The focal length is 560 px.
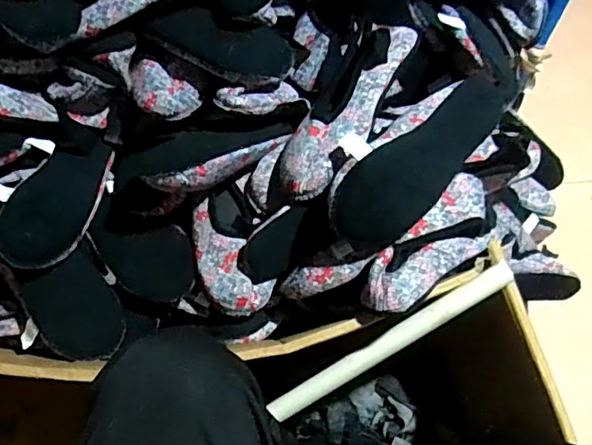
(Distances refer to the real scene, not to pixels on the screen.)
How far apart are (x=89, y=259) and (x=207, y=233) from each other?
0.15m

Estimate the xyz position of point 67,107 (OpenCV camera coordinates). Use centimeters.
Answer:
(-28.6, -14.4, 70.1)

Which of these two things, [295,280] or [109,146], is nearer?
[295,280]

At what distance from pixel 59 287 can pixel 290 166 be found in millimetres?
310

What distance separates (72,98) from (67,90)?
0.039ft

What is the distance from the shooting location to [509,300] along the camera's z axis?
610 mm

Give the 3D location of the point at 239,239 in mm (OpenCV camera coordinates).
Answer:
(-67, 20, 656)

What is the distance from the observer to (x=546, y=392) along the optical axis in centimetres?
56.4

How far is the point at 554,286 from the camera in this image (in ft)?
2.51

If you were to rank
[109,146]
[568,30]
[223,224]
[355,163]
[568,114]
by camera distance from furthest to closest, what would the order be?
[568,30] → [568,114] → [109,146] → [223,224] → [355,163]

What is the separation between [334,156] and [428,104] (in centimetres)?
13.2

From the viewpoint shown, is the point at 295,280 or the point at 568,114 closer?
the point at 295,280

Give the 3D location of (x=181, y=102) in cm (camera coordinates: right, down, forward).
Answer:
(-14.2, -14.8, 69.1)

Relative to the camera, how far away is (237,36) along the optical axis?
686 mm

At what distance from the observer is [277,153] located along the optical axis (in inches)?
27.19

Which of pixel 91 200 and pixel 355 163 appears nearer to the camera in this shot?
pixel 355 163

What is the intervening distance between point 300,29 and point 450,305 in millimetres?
410

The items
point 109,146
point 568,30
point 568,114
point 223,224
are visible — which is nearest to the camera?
point 223,224

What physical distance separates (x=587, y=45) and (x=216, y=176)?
3.799 ft

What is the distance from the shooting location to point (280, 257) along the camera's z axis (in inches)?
25.43

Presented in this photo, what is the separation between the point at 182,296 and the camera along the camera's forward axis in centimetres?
67.1

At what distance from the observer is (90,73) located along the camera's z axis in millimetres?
681

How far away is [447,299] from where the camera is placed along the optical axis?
2.009 feet
